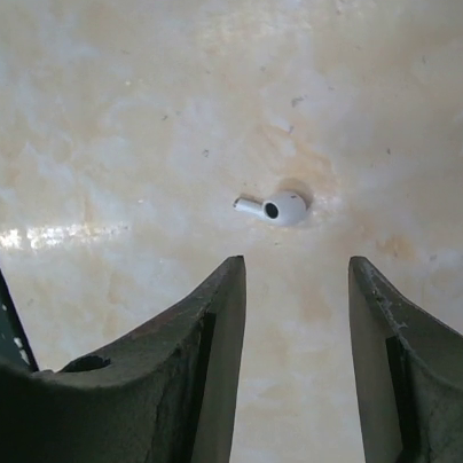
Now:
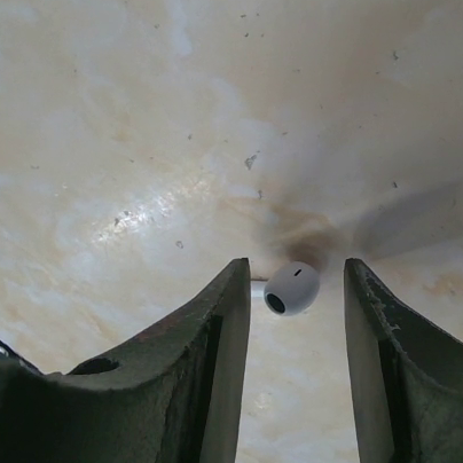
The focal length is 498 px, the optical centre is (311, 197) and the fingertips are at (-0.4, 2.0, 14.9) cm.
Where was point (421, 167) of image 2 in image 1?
[410, 143]
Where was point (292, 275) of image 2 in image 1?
[289, 196]
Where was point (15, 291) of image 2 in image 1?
[28, 157]
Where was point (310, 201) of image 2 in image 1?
[324, 145]
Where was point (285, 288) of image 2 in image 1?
[282, 202]
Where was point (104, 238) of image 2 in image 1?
[144, 130]
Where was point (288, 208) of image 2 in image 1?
[306, 146]
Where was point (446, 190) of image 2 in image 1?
[420, 166]
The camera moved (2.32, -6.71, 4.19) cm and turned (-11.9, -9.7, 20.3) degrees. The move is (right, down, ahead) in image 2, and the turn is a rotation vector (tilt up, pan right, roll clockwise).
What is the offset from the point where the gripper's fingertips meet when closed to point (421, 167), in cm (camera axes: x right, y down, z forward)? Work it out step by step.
Match in image 1: (410, 143)
Lens distortion: small
Without the rotation = (410, 143) rotated by (11.9, 9.7, -20.3) degrees = (461, -20)
Parallax in y = -20 − 167 = -187 px
Pixels from centre = -20 − 197 = -217 px
Depth = (focal length × move down − pixels from centre × move ahead) ÷ parallax = (498 × (-6.71) − (-217) × 4.19) ÷ (-187) = (-3341.58 − (-909.23)) ÷ (-187) = -2432.35 ÷ (-187) = 13.0 cm
Right of the camera = (x − centre x) × depth ÷ focal length = (421 − 311) × 13.0 ÷ 498 = 2.9 cm
Down from the camera = (y − centre y) × depth ÷ focal length = (167 − 197) × 13.0 ÷ 498 = -0.8 cm
From the fingertips = (right, down, depth) − fingertips = (2.9, -0.8, 13.0) − (-0.4, 2.0, 14.9) = (3.3, -2.8, -1.9) cm
Between the fingers? no
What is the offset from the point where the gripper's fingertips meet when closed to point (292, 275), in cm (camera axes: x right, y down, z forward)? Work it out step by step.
Match in image 1: (289, 196)
Lens distortion: small
Without the rotation = (289, 196) rotated by (11.9, 9.7, -20.3) degrees = (355, 85)
Parallax in y = 85 − 275 = -190 px
Pixels from centre = 85 − 197 = -112 px
Depth = (focal length × move down − pixels from centre × move ahead) ÷ parallax = (498 × (-6.71) − (-112) × 4.19) ÷ (-190) = (-3341.58 − (-469.28)) ÷ (-190) = -2872.3 ÷ (-190) = 15.1 cm
Right of the camera = (x − centre x) × depth ÷ focal length = (292 − 311) × 15.1 ÷ 498 = -0.6 cm
Down from the camera = (y − centre y) × depth ÷ focal length = (275 − 197) × 15.1 ÷ 498 = 2.4 cm
From the fingertips = (right, down, depth) − fingertips = (-0.6, 2.4, 15.1) − (-0.4, 2.0, 14.9) = (-0.2, 0.4, 0.2) cm
Between the fingers? yes
